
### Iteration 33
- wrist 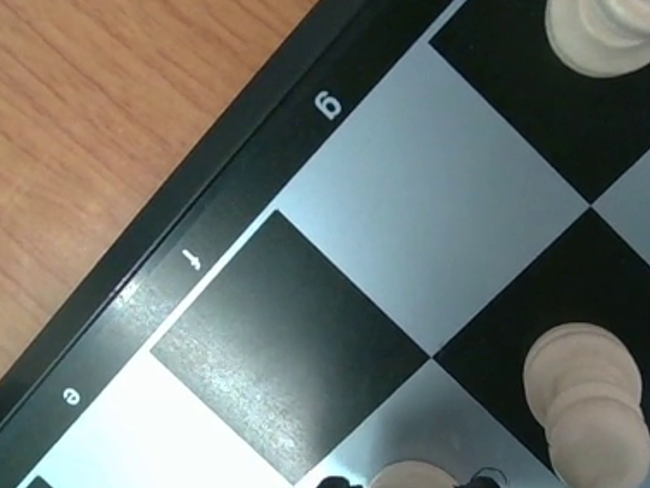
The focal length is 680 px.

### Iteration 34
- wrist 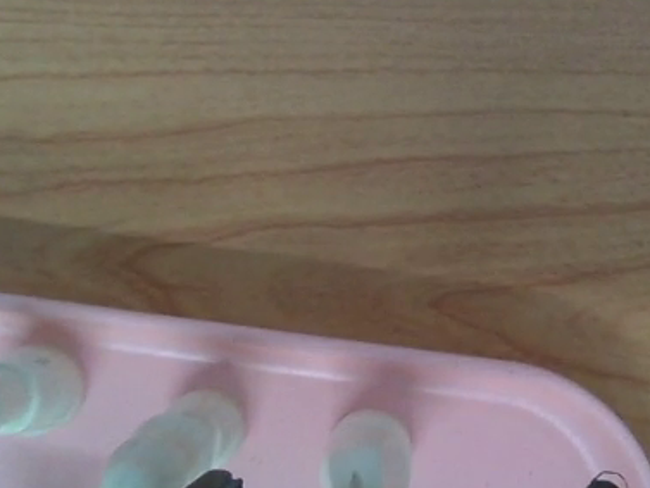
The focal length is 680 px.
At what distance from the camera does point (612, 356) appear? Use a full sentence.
From the viewpoint of this photo, point (612, 356) is 13.6 cm away.
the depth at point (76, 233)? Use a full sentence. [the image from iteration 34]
Point (76, 233) appears at a camera distance of 15.4 cm.
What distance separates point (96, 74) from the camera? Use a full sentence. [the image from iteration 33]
Seen from the camera, point (96, 74) lies at a depth of 12.3 cm.
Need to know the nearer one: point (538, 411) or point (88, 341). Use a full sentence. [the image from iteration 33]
Weighing point (538, 411) against point (88, 341) for camera distance, the nearer is point (538, 411).
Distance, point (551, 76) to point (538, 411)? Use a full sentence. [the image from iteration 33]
The straight-line distance between point (551, 76) and point (538, 411) is 4.6 cm.
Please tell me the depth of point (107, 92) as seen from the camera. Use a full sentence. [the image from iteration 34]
The camera is separated from point (107, 92) by 15.5 cm.
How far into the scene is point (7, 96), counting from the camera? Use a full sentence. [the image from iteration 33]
The depth at point (7, 96) is 12.7 cm.
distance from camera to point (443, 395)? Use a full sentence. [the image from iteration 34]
The z-distance from the camera to point (443, 395) is 13.8 cm.
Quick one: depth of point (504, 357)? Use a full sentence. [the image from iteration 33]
The camera sees point (504, 357) at a depth of 9.7 cm.
